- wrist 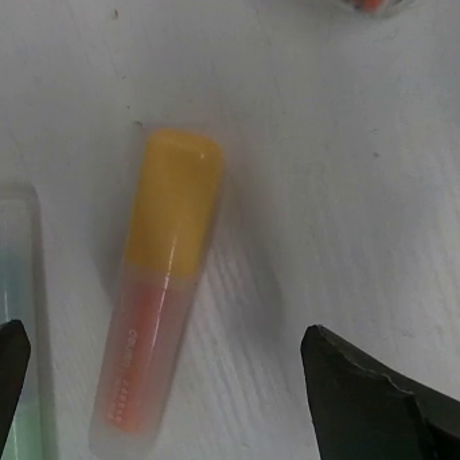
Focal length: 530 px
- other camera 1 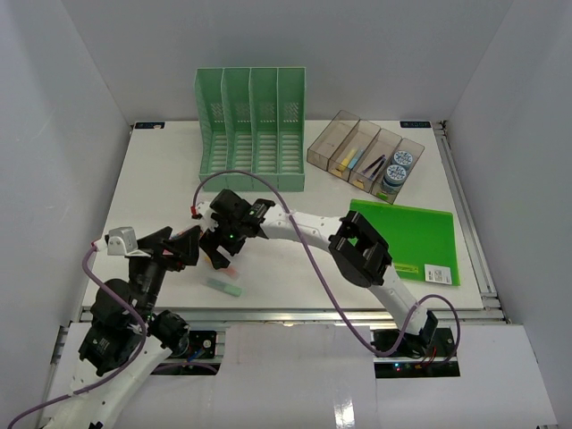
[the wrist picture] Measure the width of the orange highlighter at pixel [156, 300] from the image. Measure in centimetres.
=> 2.3 cm.
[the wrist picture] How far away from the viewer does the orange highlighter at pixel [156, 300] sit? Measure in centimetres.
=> 16.3 cm.
